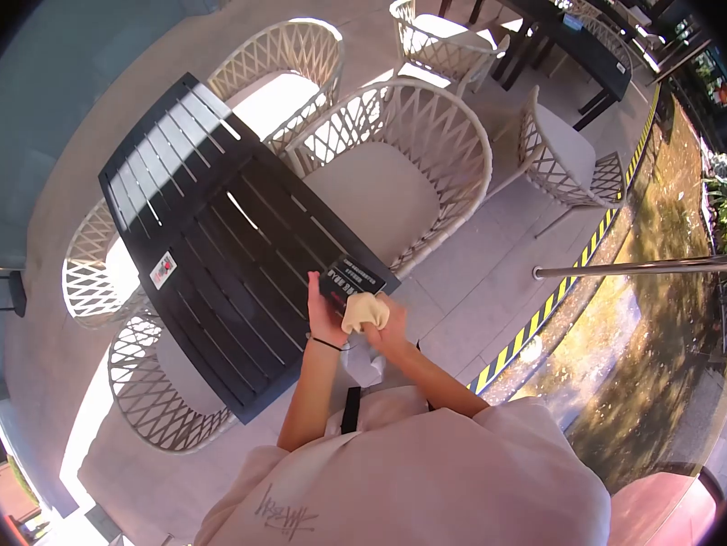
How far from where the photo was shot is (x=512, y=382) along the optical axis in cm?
151.3

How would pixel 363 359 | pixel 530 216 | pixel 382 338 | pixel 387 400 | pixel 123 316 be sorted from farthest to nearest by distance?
1. pixel 530 216
2. pixel 363 359
3. pixel 123 316
4. pixel 387 400
5. pixel 382 338

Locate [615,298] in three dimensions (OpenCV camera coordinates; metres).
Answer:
(2.013, 0.185, 1.530)

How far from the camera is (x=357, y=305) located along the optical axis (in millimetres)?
428

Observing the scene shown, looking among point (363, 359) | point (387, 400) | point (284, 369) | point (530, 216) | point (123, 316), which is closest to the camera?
point (387, 400)

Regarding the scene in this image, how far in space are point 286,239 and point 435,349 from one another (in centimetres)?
105.5

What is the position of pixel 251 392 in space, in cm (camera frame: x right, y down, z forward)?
(-33.1, 35.3, 72.5)

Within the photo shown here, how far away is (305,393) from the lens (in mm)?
430

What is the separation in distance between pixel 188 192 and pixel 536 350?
80.80 inches

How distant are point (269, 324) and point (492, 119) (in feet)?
5.853

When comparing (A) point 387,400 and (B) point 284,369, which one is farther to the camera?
(B) point 284,369

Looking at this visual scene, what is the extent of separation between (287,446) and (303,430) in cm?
4.0

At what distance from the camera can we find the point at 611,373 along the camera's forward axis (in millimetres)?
2693

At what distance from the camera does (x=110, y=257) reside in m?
1.039

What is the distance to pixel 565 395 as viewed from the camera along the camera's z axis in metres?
1.467

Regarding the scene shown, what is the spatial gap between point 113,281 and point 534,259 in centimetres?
238.2

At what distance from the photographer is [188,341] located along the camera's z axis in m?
0.751

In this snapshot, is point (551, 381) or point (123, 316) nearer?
point (123, 316)

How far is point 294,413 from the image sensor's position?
41.3 cm

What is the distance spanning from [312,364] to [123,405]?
107.8 centimetres

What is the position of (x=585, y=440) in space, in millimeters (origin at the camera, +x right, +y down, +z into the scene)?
(1994, 1470, 1531)

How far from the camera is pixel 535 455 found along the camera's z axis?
19.9 cm

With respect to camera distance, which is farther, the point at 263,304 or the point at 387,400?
the point at 263,304
